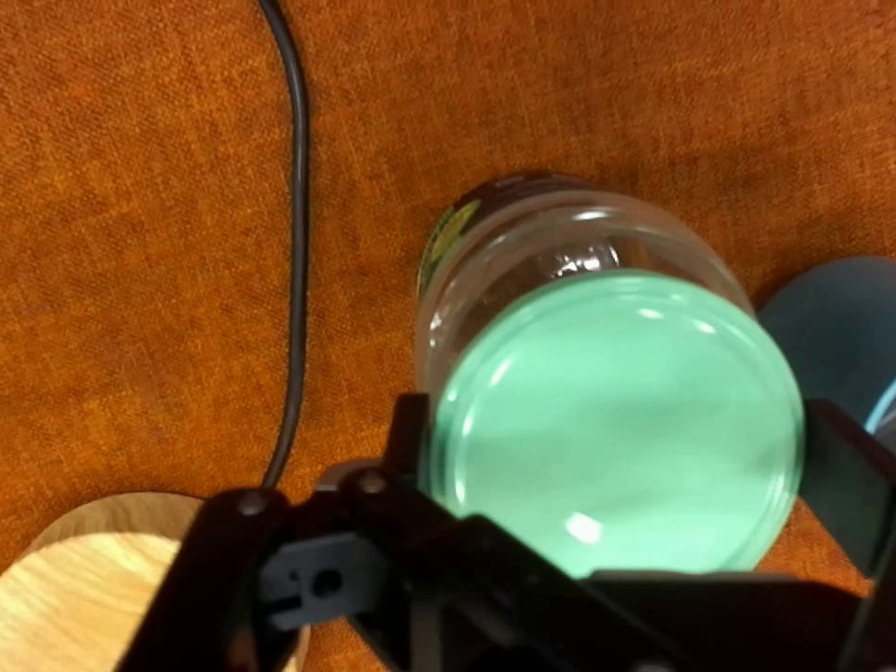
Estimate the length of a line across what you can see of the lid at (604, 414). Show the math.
Actual size ~ 8.1 cm
Opposite edges: (471, 344), (788, 511)
Apparent size = sqrt((788 - 471)**2 + (511 - 344)**2) = 358 px
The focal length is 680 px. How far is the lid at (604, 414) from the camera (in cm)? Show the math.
Distance from the camera = focal length * actual size / apparent size = 680 * 8.1 / 358 = 15.4 cm
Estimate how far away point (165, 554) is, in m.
0.258
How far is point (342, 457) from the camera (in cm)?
27.8
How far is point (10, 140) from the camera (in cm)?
23.7
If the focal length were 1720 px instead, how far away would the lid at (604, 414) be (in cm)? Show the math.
Distance from the camera = focal length * actual size / apparent size = 1720 * 8.1 / 358 = 38.9 cm
